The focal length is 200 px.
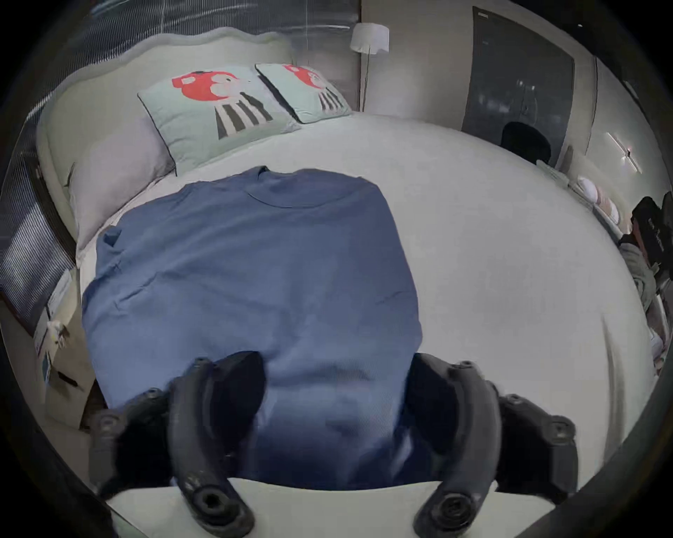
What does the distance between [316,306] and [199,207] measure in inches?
8.30

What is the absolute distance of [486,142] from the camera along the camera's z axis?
29.39 inches

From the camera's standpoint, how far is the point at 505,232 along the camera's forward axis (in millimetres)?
188

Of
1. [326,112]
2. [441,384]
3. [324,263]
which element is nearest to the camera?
[441,384]

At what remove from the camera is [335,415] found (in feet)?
0.291

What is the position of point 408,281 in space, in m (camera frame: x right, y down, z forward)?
(0.054, 0.009, 0.144)

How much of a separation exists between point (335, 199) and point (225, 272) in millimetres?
129

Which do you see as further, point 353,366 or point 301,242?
point 301,242

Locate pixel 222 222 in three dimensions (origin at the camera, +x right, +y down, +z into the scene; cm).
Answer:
(-12.6, -5.1, 19.2)

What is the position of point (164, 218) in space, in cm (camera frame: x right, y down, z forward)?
(-24.2, -7.1, 20.5)

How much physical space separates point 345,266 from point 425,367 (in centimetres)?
9.3

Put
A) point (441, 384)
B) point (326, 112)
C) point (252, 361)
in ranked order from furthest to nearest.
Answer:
1. point (326, 112)
2. point (252, 361)
3. point (441, 384)

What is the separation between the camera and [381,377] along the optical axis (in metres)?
0.101

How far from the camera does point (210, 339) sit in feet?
0.384

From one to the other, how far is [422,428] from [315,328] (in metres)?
0.086

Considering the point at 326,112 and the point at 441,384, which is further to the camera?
the point at 326,112

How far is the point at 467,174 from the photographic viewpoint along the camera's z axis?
0.997ft

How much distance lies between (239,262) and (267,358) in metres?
0.089

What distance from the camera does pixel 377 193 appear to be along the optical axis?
0.209m

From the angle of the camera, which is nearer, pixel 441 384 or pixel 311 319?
pixel 441 384

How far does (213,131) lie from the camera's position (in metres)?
0.346

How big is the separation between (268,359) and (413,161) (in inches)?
15.25

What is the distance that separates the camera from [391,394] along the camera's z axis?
9.5cm
